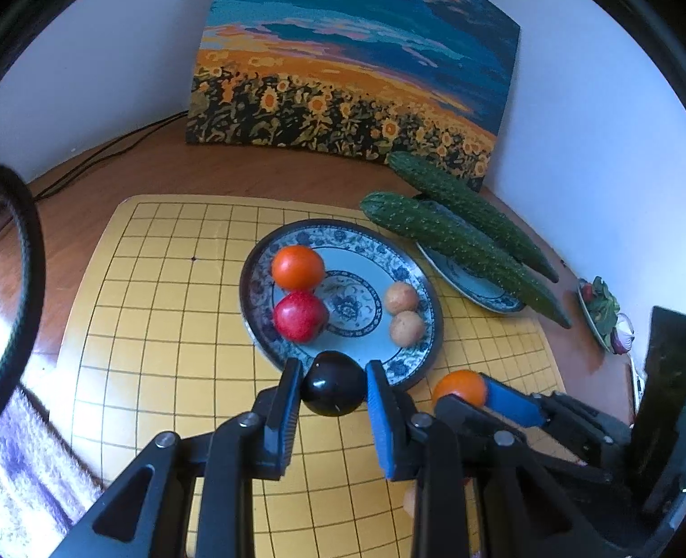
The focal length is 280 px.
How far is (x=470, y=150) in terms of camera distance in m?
0.41

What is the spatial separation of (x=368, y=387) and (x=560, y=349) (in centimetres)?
32.3

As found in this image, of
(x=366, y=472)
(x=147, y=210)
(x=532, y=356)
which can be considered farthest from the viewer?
(x=532, y=356)

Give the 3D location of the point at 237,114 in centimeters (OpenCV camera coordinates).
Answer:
(-13.0, -21.0, 28.7)

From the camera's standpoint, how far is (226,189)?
25.0 centimetres

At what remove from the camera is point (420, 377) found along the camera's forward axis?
0.17 m

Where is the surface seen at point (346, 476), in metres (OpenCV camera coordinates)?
(0.003, 0.111, 0.127)

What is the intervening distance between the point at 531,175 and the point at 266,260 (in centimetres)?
54.8

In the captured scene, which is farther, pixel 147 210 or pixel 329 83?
pixel 329 83

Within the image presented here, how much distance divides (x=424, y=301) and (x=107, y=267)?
0.25 metres

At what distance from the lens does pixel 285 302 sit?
0.494 feet

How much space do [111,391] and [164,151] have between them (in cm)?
28.8

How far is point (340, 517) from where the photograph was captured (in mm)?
110

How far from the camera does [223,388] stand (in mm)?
137

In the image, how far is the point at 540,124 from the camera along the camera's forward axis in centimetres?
37.6

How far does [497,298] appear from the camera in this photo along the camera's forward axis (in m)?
0.26

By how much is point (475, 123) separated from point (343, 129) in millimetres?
239

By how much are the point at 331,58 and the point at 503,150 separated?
1.281ft

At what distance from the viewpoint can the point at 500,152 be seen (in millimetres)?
465

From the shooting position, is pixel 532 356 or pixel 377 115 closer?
pixel 532 356

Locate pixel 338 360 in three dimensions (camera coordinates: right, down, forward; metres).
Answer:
(-0.002, 0.034, 0.113)

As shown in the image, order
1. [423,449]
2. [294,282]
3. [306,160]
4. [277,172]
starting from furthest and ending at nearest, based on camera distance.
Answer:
[306,160], [277,172], [294,282], [423,449]

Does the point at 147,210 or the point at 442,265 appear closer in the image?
the point at 147,210
